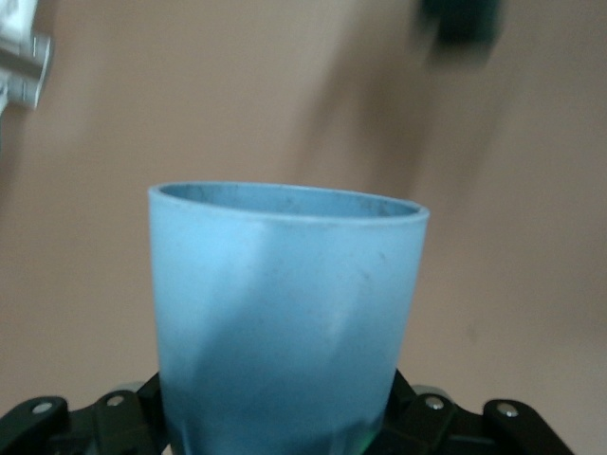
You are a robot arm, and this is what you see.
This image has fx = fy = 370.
**Question:** Judging from the image, how far is the cup near 285,313 from pixel 556,74 in centimetres? Format: JSON
**Answer:** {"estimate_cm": 50.1}

**Question:** Pick the nearer of pixel 226,189 and the cup near 285,313. Format: JSON
**Answer:** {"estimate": "cup near 285,313"}

**Question:** Compute the depth of pixel 480,103 in camera coordinates. Give it in centimetres. Format: JSON
**Answer:** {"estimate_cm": 44.0}

**Question:** What distance is there between pixel 226,189 and pixel 548,369 in centimetres? Format: JSON
**Answer:** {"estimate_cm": 50.7}

